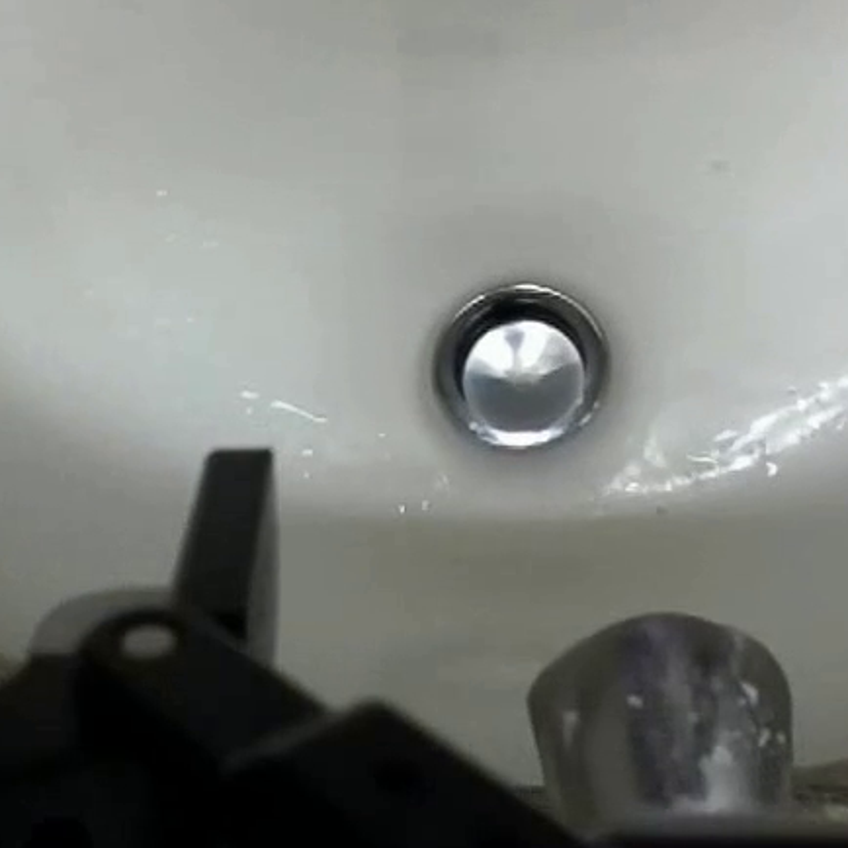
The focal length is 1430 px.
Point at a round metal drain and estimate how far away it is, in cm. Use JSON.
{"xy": [524, 340], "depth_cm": 29.4}
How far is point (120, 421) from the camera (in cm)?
29.7
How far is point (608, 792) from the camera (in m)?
0.22
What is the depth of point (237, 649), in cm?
11.4
